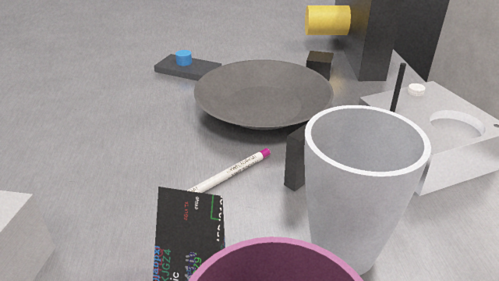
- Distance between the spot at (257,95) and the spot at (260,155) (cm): 12.3 cm
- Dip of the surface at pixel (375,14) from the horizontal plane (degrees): 90 degrees
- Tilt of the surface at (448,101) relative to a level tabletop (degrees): 0 degrees
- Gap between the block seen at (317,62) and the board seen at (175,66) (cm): 11.5 cm
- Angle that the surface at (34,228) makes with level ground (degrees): 90 degrees
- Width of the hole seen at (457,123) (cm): 4.7 cm
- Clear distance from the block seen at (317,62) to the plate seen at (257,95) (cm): 1.4 cm
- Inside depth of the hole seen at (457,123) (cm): 0.9 cm
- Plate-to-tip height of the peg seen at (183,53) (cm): 1.4 cm
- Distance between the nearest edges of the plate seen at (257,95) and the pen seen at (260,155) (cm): 2.0 cm
